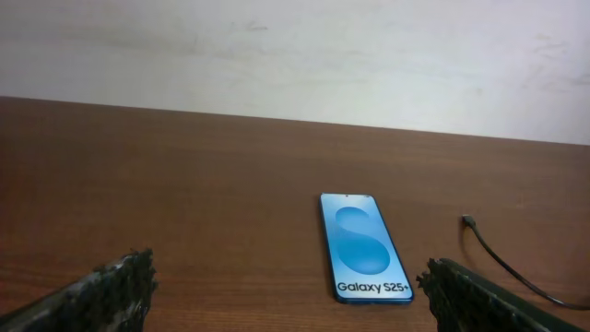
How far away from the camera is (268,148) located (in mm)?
510

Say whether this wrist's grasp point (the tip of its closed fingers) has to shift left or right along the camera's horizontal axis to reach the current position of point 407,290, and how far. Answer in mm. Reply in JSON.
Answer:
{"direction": "right", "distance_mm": 109}

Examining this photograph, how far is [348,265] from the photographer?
307 millimetres

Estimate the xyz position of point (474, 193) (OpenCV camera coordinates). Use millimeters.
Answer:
(275, 41, 460)

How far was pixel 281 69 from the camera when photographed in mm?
572

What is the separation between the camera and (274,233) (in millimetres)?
340

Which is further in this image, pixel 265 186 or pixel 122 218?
pixel 265 186

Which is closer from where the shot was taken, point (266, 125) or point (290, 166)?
point (290, 166)

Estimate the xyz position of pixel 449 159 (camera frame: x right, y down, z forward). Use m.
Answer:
(0.282, -0.014, 0.550)

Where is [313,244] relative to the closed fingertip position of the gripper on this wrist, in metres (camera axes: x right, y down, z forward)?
(0.020, 0.053, 0.237)

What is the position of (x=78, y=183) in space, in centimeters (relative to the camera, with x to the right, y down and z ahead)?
(-27.8, 2.1, 37.9)

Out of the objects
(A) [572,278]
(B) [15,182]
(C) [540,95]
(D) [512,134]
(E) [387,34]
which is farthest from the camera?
(D) [512,134]

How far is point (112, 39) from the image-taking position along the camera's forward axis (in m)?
0.537

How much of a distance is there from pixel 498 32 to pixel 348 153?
359mm

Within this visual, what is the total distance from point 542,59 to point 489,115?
0.435 feet

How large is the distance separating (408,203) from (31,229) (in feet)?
1.463

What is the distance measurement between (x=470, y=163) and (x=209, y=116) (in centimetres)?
50.2

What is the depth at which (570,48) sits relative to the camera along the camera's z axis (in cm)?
56.3

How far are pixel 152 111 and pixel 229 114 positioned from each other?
14.9 centimetres

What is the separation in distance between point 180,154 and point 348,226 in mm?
280

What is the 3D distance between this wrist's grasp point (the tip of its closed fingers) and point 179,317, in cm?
20.0

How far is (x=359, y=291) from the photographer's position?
0.282 m

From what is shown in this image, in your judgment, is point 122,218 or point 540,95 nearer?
point 122,218

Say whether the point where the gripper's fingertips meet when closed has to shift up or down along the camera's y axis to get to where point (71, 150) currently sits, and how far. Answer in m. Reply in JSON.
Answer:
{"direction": "up", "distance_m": 0.058}

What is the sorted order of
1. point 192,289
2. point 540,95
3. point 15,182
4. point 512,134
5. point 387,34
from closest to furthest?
point 192,289, point 15,182, point 387,34, point 540,95, point 512,134

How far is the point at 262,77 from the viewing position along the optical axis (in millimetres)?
578

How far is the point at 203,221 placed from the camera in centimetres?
34.4
